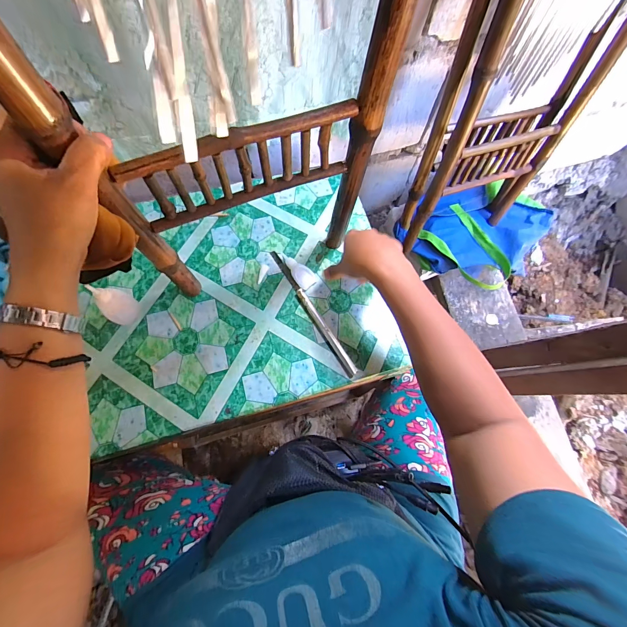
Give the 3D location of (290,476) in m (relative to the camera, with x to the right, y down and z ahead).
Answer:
(-0.030, 0.217, 0.418)

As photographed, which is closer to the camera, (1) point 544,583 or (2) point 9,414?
(1) point 544,583

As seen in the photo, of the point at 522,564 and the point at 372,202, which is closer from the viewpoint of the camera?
the point at 522,564

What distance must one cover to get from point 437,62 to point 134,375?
2.408ft

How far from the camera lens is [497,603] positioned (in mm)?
206

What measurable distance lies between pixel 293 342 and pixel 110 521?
0.37 m

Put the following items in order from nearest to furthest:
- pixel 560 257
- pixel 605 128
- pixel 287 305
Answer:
pixel 287 305 < pixel 605 128 < pixel 560 257

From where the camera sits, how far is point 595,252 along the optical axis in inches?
46.25

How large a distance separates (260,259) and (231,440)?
0.67m

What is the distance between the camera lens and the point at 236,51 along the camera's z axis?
0.44 metres

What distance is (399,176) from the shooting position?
81.7 centimetres

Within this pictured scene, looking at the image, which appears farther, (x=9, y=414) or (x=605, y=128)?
(x=605, y=128)

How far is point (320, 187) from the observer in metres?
0.58

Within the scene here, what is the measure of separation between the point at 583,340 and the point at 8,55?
64.1 cm

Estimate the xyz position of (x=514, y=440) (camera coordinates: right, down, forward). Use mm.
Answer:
(188, 119, 294)

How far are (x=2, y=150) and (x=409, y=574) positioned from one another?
41.5cm

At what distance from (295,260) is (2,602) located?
455mm

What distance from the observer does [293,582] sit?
245mm

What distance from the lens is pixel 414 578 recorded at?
0.755 ft

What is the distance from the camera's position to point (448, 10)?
0.49 meters

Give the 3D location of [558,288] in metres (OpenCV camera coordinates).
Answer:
(0.838, -0.086, 1.074)

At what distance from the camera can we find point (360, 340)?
485 mm

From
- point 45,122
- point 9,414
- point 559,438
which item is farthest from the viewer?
point 559,438
